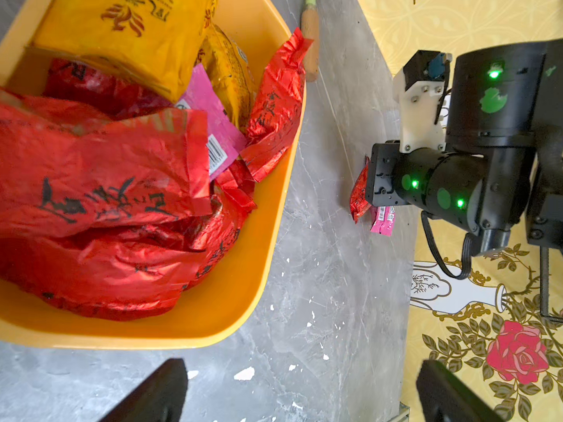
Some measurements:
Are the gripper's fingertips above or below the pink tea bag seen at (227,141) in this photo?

below

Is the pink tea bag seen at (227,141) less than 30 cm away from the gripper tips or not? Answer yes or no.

yes

